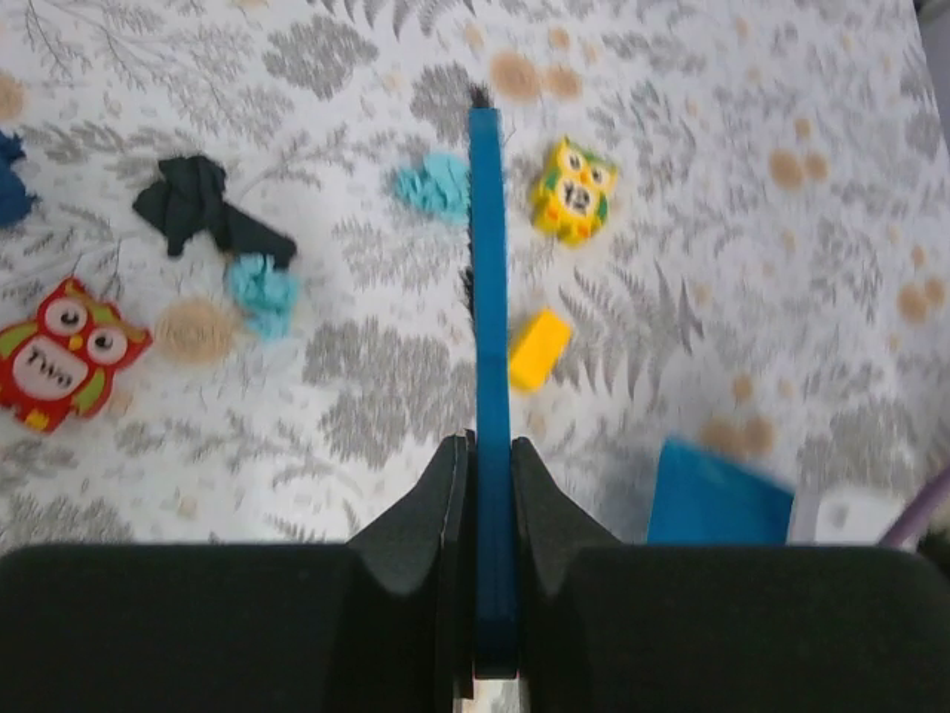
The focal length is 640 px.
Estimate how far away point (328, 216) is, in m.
0.394
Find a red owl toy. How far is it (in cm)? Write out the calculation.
Position in the image: (60, 355)
Endpoints: (15, 411), (100, 302)
Span in the image = sqrt((100 - 15)^2 + (411 - 302)^2) = 138 px
True span ≈ 6.4 cm
Depth = focal length * true span / span in the image = 640 * 6.4 / 138 = 29.7 cm
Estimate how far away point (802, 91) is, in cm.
59.3
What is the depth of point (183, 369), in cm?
34.7
